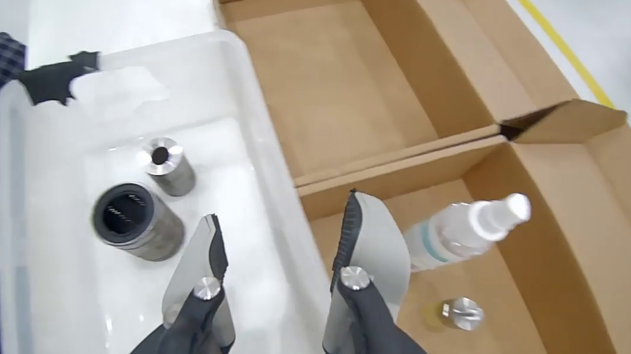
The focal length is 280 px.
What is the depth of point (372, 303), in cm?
8.3
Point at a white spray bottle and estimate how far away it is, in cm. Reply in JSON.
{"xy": [464, 232], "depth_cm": 17.5}
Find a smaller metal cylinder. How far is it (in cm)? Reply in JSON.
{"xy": [168, 164], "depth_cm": 24.5}
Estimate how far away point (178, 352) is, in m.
0.069
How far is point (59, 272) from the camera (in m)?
0.223
